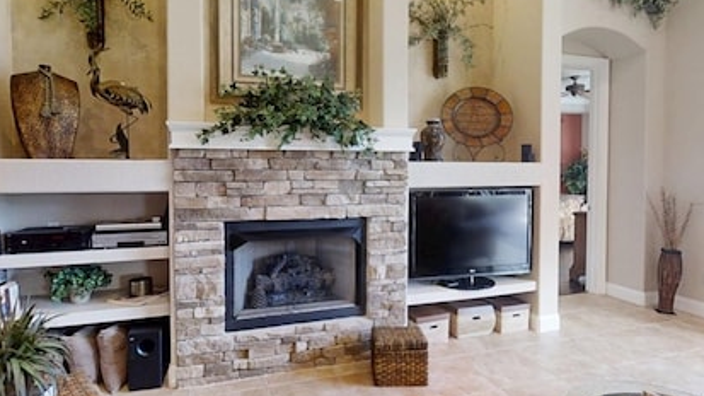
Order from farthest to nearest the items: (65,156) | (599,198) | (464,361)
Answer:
(599,198), (464,361), (65,156)

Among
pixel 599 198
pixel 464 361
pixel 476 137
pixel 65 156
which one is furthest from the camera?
pixel 599 198

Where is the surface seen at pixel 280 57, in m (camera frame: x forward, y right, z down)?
(3.19, -0.52, -1.02)

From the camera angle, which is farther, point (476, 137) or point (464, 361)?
point (476, 137)

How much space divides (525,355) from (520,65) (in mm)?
2241

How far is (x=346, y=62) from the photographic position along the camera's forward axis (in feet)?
11.0

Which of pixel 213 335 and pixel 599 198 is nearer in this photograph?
pixel 213 335

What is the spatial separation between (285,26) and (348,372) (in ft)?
7.92

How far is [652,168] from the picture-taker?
4.30 metres

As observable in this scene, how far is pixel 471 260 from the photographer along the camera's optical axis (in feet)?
11.4

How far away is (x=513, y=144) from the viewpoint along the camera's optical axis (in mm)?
3825

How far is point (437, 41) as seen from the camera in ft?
12.3

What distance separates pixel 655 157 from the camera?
4.30m

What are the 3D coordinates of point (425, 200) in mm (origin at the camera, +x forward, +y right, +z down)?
(3315, 529, 13)

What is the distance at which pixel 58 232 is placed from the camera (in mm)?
2543

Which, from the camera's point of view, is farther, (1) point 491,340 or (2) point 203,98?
(1) point 491,340

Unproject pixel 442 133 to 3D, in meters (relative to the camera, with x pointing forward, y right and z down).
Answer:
(3.49, 0.69, -0.50)

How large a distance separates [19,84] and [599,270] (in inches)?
202

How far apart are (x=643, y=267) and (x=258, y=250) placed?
360 cm

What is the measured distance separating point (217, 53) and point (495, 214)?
236cm

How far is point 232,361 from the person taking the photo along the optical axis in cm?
281

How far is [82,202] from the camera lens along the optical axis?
9.57ft

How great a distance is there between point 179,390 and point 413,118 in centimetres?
262
